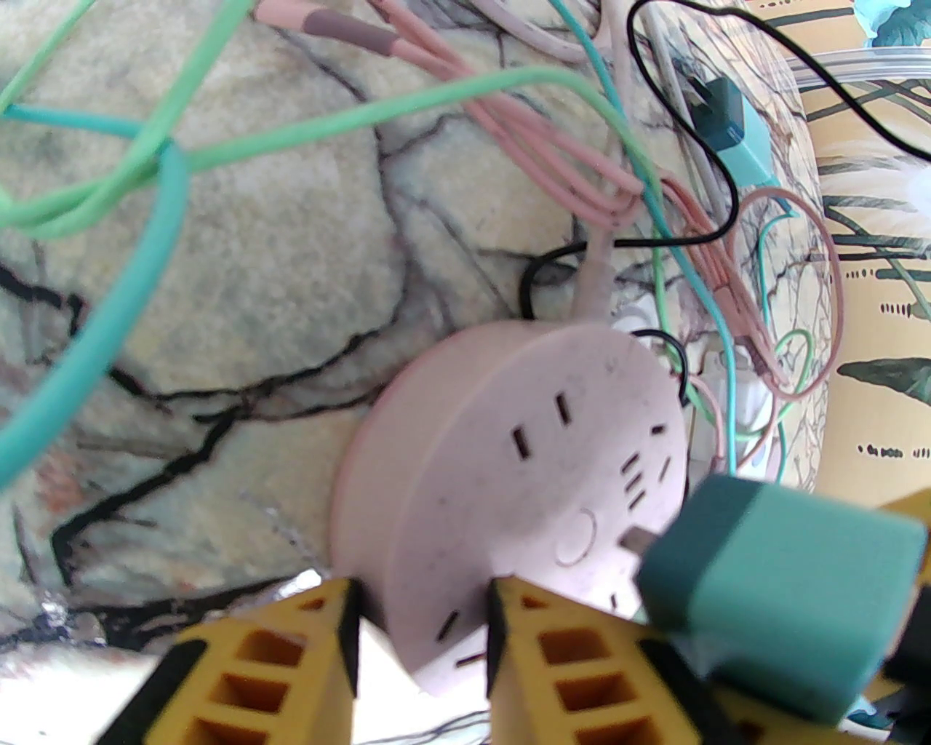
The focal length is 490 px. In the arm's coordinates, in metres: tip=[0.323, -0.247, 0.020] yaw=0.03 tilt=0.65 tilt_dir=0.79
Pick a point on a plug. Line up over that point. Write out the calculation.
Plug: at (777, 582)
Where the gripper would land: (398, 582)
Offset right in the image ≈ 0.018 m
Offset up in the image ≈ 0.018 m
Image right, in the arm's axes = (cos(yaw), sin(yaw)) = (cos(0.03), sin(0.03)) = (1.000, 0.030)
Image up, in the arm's axes = (-sin(yaw), cos(yaw)) = (-0.030, 1.000)
Move = offset right · image right + offset up · image up = 0.018 · (1.000, 0.030) + 0.018 · (-0.030, 1.000) = (0.017, 0.019) m
Target = tip + move = (0.323, -0.247) + (0.017, 0.019) = (0.340, -0.228) m
Distance to move = √(0.017² + 0.019²) = 0.025 m
Already lined up (within 0.02 m)? 0.025 ≥ 0.02, so no
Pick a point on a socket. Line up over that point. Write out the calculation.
Socket: at (510, 451)
Where the gripper would land: (398, 582)
Offset right in the image ≈ 0.017 m
Offset up in the image ≈ 0.029 m
Image right, in the arm's axes = (cos(yaw), sin(yaw)) = (cos(0.03), sin(0.03)) = (1.000, 0.030)
Image up, in the arm's axes = (-sin(yaw), cos(yaw)) = (-0.030, 1.000)
Move = offset right · image right + offset up · image up = 0.017 · (1.000, 0.030) + 0.029 · (-0.030, 1.000) = (0.016, 0.030) m
Target = tip + move = (0.323, -0.247) + (0.016, 0.030) = (0.339, -0.217) m
Distance to move = √(0.016² + 0.030²) = 0.034 m
Already lined up (within 0.02 m)? 0.034 ≥ 0.02, so no
